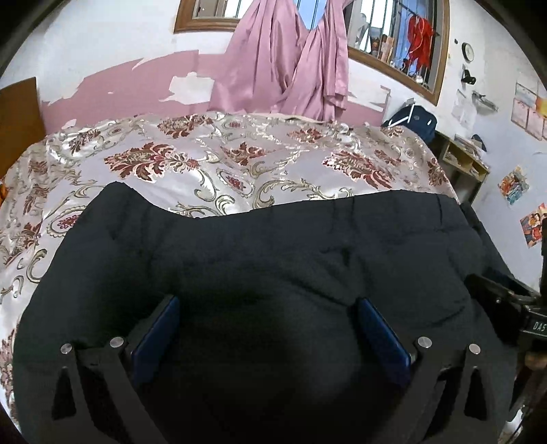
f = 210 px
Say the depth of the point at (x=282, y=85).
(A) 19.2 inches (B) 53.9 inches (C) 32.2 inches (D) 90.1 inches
(C)

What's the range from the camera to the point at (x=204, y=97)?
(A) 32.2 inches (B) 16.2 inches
(A)

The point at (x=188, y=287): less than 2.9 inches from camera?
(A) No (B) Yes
(A)

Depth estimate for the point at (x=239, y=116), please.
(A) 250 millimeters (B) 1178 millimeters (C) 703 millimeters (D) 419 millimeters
(C)

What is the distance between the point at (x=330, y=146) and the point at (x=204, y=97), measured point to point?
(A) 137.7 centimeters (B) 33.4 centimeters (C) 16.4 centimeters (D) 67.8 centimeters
(D)

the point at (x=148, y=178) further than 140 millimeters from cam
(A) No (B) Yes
(B)

